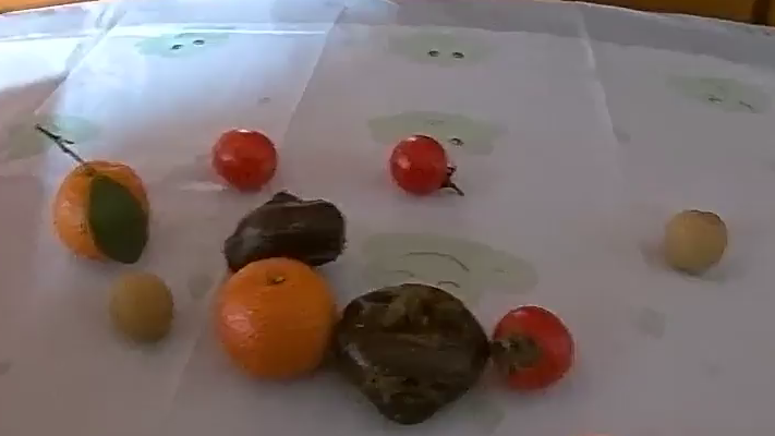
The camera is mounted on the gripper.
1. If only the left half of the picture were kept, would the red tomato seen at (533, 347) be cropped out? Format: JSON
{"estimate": "yes"}
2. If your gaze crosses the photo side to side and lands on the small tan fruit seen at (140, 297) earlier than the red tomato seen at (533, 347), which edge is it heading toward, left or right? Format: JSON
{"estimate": "right"}
